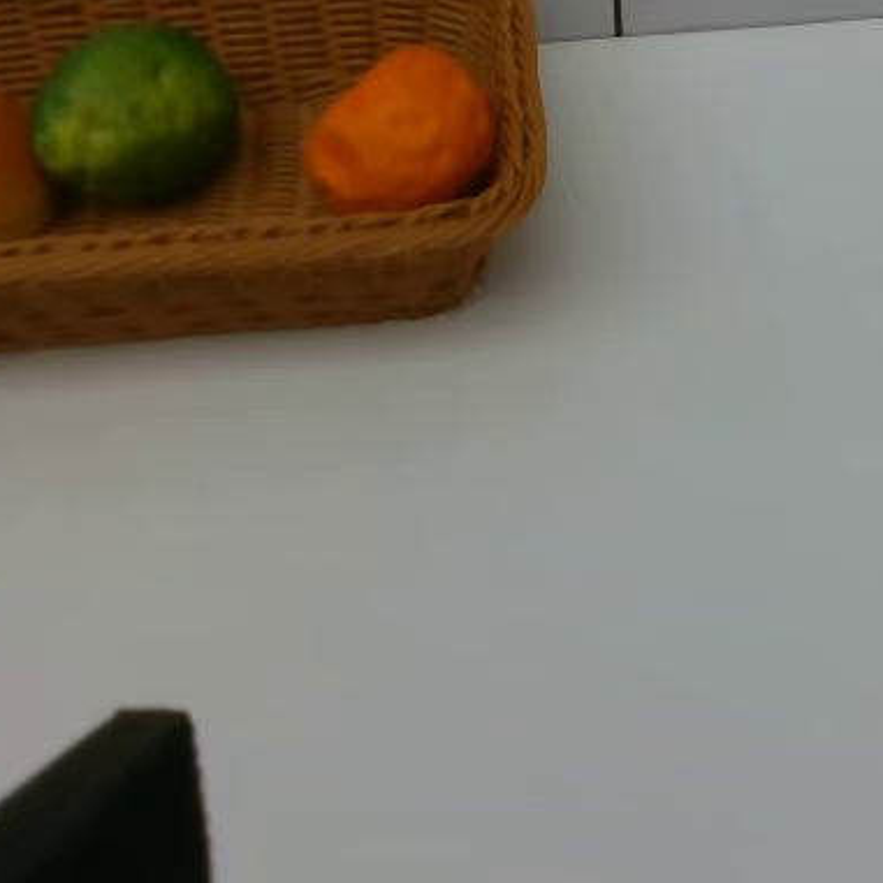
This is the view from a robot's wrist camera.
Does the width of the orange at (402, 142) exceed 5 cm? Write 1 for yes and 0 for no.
1
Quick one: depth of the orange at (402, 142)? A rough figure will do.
51 cm
